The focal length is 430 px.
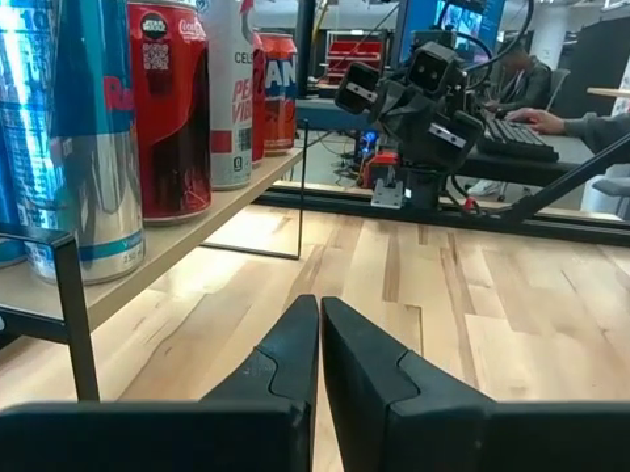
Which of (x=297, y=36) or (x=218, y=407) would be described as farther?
(x=297, y=36)

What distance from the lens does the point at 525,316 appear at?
0.467 meters

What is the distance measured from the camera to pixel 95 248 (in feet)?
0.588

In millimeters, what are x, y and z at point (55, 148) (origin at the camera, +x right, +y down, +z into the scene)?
(-104, -35, 162)

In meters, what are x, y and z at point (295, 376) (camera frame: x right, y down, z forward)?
(-0.003, 0.021, 0.064)

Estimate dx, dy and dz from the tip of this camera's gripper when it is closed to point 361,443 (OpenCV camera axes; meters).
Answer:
(0.007, 0.015, -0.038)

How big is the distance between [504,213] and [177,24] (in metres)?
0.614

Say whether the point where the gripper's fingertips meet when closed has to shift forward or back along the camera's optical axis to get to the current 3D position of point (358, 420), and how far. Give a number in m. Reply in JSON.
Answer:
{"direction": "back", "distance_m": 0.037}

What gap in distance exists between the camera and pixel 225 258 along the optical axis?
1.796 feet

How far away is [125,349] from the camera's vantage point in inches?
14.33

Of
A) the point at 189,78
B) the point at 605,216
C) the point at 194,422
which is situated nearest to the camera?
the point at 194,422

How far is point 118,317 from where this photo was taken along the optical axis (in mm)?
405

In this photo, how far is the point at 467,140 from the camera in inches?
20.77

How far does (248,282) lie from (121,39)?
0.355 metres

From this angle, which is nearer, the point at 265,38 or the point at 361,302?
the point at 265,38

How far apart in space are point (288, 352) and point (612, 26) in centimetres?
508.5

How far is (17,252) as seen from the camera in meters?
0.195

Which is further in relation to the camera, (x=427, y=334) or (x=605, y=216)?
(x=605, y=216)

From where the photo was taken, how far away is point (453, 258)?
59.6 centimetres

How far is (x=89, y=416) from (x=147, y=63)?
21.9cm

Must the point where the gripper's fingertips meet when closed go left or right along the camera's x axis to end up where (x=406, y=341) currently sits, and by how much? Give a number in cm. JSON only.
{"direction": "right", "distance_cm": 8.4}

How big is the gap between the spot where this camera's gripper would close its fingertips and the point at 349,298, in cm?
37.1

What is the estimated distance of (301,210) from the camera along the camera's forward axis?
0.676 metres

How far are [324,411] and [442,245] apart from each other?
1.267 feet

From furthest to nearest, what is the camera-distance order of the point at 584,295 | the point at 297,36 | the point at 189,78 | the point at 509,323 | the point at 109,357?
the point at 297,36, the point at 584,295, the point at 509,323, the point at 109,357, the point at 189,78

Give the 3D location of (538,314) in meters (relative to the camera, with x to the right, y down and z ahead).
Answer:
(0.240, 0.084, 0.475)

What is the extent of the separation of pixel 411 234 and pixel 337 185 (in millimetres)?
244
